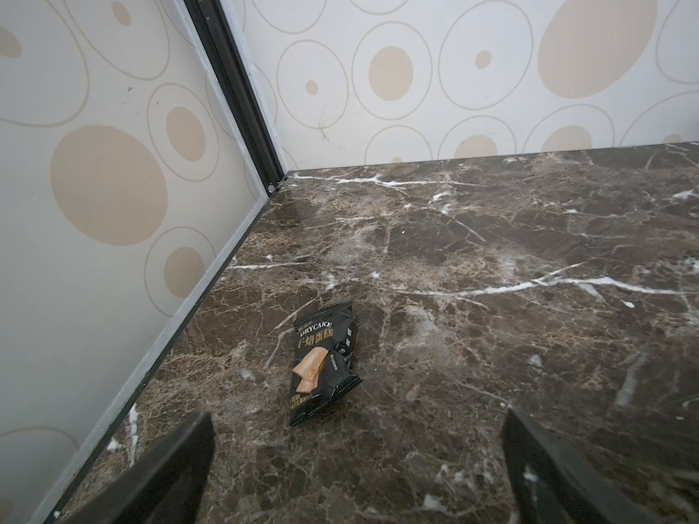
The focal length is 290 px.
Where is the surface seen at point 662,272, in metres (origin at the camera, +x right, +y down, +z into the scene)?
(0.236, 0.008, 0.212)

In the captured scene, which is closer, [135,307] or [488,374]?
[488,374]

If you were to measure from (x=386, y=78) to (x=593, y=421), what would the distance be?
0.392m

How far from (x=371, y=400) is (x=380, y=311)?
6.9 centimetres

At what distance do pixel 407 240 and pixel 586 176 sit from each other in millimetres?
206

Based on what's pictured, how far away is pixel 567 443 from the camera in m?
0.156

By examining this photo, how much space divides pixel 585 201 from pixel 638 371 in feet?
0.558

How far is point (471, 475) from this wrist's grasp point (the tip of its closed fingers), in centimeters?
10.5

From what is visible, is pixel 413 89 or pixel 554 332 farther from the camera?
pixel 413 89

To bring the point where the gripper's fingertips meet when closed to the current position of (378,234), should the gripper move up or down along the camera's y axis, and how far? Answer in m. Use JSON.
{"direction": "up", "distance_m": 0.078}

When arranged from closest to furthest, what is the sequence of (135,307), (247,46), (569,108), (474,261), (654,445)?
(654,445), (474,261), (135,307), (569,108), (247,46)

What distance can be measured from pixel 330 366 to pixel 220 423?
8.9 centimetres

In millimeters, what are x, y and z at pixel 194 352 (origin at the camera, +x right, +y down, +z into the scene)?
(-133, 73, 256)

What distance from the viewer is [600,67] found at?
324mm

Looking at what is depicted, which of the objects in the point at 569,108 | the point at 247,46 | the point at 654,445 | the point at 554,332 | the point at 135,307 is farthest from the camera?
the point at 247,46

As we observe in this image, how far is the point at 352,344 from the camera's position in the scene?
22.7 centimetres

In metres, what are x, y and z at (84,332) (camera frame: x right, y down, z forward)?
(-0.235, 0.058, 0.267)

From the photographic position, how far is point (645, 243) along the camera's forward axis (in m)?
0.234

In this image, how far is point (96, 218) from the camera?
0.275 meters

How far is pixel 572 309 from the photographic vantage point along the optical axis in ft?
0.684

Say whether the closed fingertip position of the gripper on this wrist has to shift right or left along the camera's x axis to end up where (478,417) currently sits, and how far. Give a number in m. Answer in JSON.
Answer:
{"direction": "right", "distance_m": 0.075}

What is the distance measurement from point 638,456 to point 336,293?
0.212m

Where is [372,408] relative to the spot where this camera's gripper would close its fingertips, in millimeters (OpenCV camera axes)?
(13, 39, 96)

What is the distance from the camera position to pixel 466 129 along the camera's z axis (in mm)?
398

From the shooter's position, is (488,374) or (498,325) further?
(498,325)

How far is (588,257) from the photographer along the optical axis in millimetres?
236

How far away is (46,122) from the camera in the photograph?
0.241 meters
